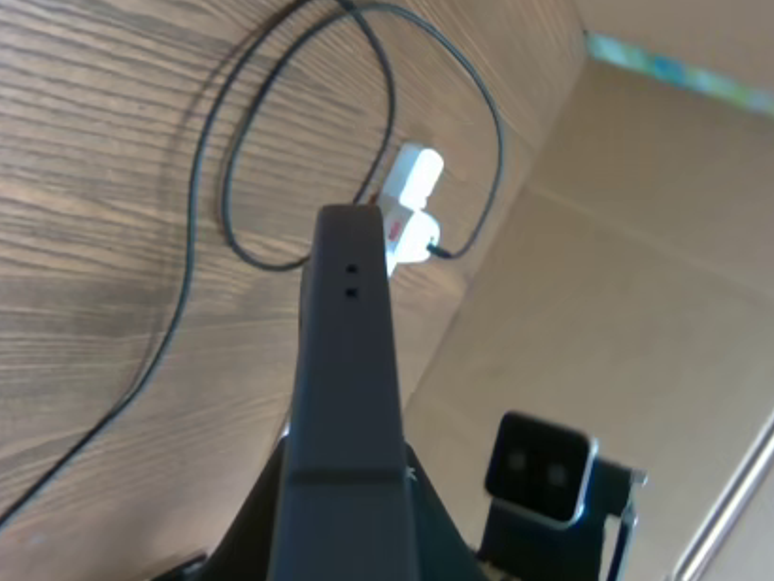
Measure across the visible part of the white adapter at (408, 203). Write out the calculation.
True size ~ 11.3 cm
Edge pixels: (406, 262), (412, 143)
Size in the image = sqrt((412 - 406)**2 + (262 - 143)**2) = 119 px
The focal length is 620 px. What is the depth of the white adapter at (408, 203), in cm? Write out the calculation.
Distance from the camera = focal length * true size / size in the image = 620 * 11.3 / 119 = 58.9 cm
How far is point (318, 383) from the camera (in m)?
0.084
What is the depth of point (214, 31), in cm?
35.3
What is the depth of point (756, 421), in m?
0.764
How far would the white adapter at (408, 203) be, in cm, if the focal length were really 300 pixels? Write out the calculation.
Distance from the camera = focal length * true size / size in the image = 300 * 11.3 / 119 = 28.5 cm
